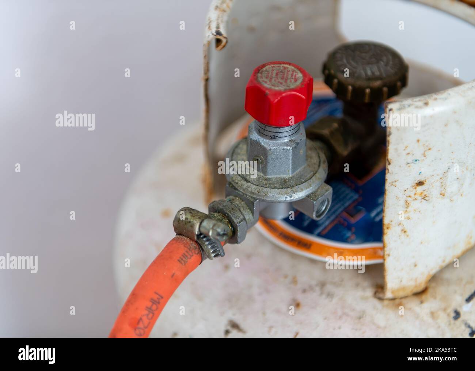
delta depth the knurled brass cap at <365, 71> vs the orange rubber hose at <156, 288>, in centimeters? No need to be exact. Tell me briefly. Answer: Roughly 6 cm.
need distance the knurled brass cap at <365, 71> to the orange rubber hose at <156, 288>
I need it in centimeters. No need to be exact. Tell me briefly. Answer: 15 cm or so.
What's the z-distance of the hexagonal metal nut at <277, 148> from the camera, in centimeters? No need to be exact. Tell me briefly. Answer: About 38 cm from the camera.
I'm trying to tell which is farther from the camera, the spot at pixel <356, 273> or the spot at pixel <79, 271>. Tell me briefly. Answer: It would be the spot at pixel <79, 271>.
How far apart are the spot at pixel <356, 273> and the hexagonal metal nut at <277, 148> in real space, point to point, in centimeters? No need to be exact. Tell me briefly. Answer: My estimate is 9 cm.
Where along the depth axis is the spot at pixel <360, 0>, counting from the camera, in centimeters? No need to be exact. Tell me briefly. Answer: The depth is 48 cm.
